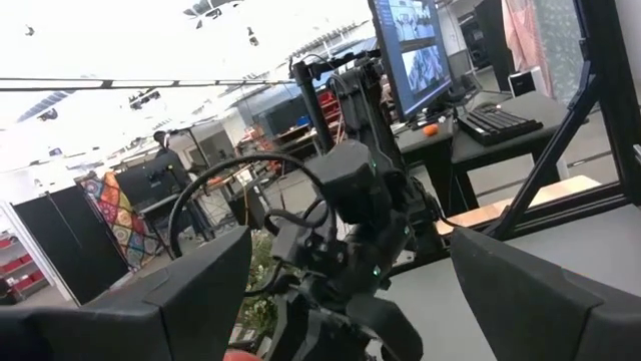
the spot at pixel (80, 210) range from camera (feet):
12.1
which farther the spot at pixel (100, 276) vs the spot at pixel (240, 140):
spot at pixel (240, 140)
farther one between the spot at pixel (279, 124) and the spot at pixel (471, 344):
spot at pixel (279, 124)
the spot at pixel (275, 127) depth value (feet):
15.7
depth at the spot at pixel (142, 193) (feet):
12.5
